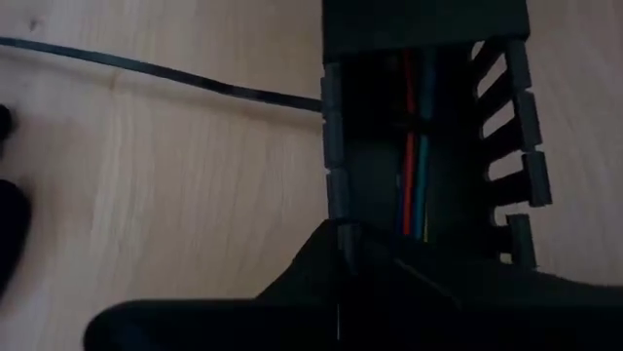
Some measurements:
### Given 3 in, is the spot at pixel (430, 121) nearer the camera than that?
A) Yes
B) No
B) No

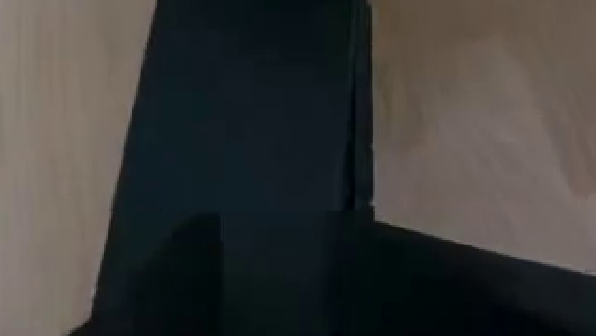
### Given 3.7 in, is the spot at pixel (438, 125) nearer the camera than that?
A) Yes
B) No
B) No

